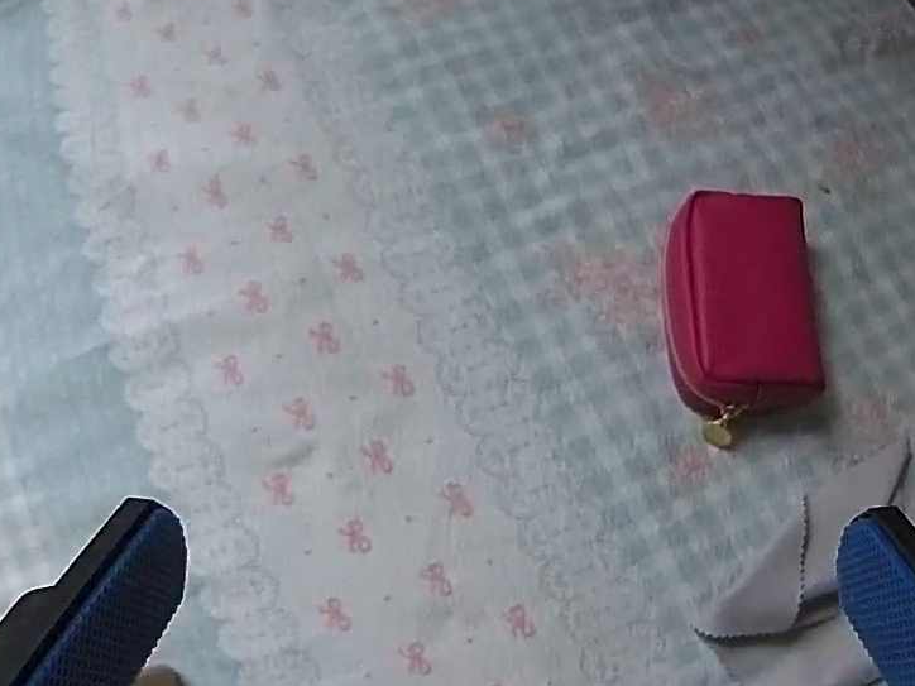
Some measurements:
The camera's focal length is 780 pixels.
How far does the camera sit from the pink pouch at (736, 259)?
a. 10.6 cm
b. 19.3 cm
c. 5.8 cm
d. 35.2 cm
d.
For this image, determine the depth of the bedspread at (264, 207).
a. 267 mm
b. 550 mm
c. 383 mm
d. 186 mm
c.
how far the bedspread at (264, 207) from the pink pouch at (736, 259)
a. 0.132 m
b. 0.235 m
b.
